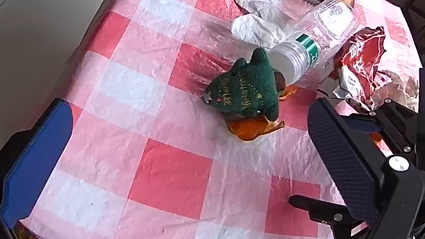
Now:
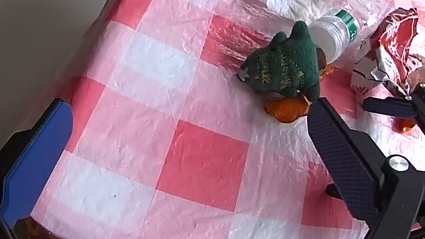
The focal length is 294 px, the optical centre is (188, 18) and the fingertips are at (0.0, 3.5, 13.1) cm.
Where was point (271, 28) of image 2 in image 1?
[236, 53]
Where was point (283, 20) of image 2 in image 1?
[248, 45]
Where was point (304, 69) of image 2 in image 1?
[262, 91]
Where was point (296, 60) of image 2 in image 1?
[254, 84]
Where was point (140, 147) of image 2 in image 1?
[114, 162]
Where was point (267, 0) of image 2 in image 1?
[232, 28]
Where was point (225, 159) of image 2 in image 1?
[190, 173]
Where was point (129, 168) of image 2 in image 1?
[104, 180]
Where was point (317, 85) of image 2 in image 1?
[275, 105]
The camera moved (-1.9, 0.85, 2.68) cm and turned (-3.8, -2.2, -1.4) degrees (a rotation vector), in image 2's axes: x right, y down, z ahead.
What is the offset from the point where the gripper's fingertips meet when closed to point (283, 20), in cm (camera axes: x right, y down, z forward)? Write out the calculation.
Match in image 1: (248, 45)
Lens distortion: too large to triangulate
Estimated depth ~ 29.4 cm
Right of the camera ~ 9.9 cm
Down from the camera ~ 0.2 cm
Offset = (right, down, depth) - fingertips = (9.9, 0.2, 29.4) - (0.0, 3.5, 13.1) = (9.9, -3.3, 16.3) cm
Would the fingertips close on that exact spot? no
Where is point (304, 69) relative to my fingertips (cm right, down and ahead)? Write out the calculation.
Match in image 1: (262, 91)
Lens distortion: too large to triangulate
Estimated depth ~ 21.1 cm
Right of the camera ~ 8.9 cm
Down from the camera ~ 3.9 cm
Offset = (right, down, depth) - fingertips = (8.9, 3.9, 21.1) - (0.0, 3.5, 13.1) = (8.9, 0.4, 8.0) cm
Would the fingertips close on that exact spot? no
